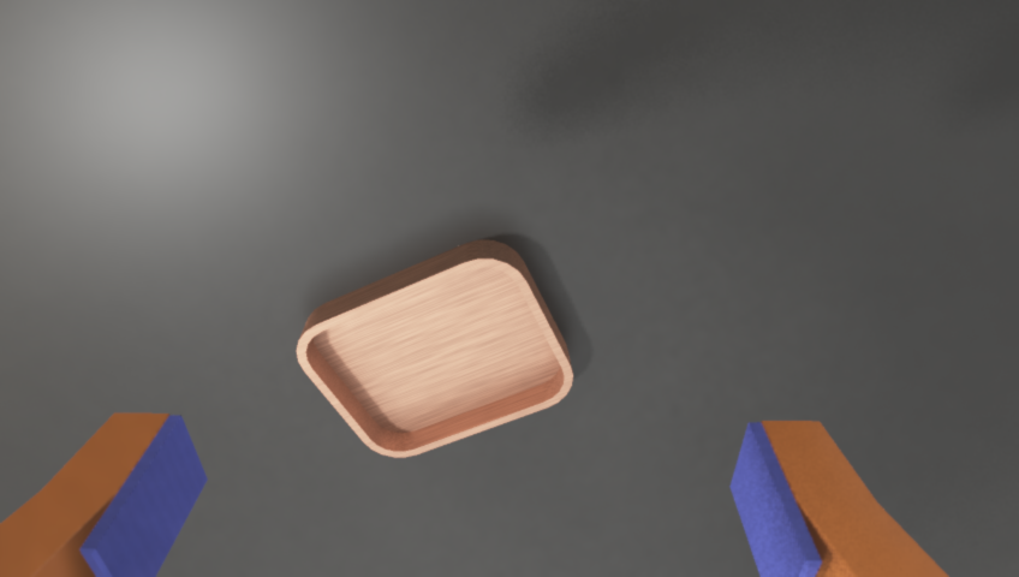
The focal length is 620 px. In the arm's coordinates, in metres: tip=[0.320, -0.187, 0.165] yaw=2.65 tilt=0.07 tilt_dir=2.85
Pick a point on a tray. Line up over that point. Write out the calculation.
Tray: at (438, 350)
Going straight down, the gripper lands at: (471, 182)
Gap right in the image ≈ -0.016 m
Gap up in the image ≈ -0.068 m
Image right, in the arm's axes = (cos(yaw), sin(yaw)) = (cos(2.65), sin(2.65)) = (-0.882, 0.472)
Image up, in the arm's axes = (-sin(yaw), cos(yaw)) = (-0.472, -0.882)
Move = gap right · image right + gap up · image up = -0.016 · (-0.882, 0.472) + (-0.068) · (-0.472, -0.882) = (0.046, 0.052) m
Target = tip + move = (0.320, -0.187) + (0.046, 0.052) = (0.366, -0.135) m
Distance to move = √(0.046² + 0.052²) = 0.069 m
Already lined up (within 0.02 m)? 0.069 ≥ 0.02, so no
